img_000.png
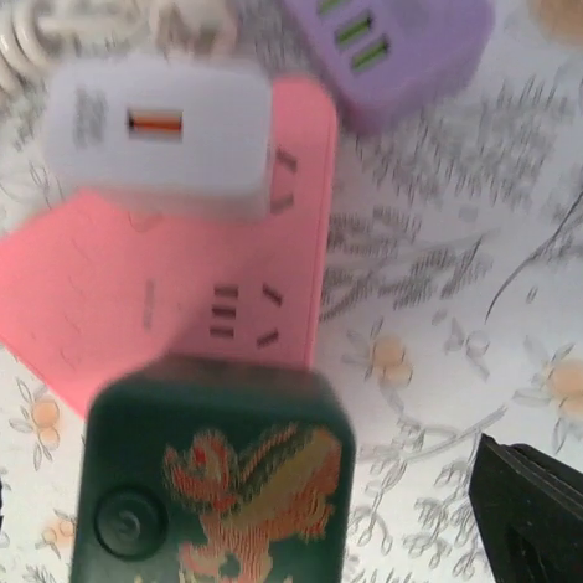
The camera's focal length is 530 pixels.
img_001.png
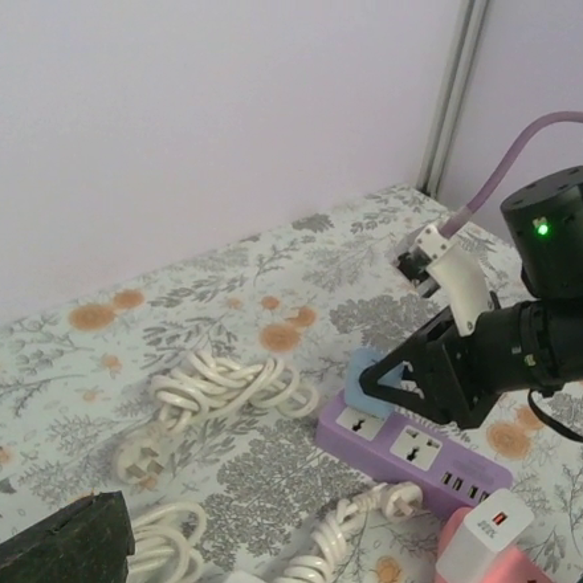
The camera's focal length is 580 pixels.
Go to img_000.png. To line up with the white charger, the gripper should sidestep left.
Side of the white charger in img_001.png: right.
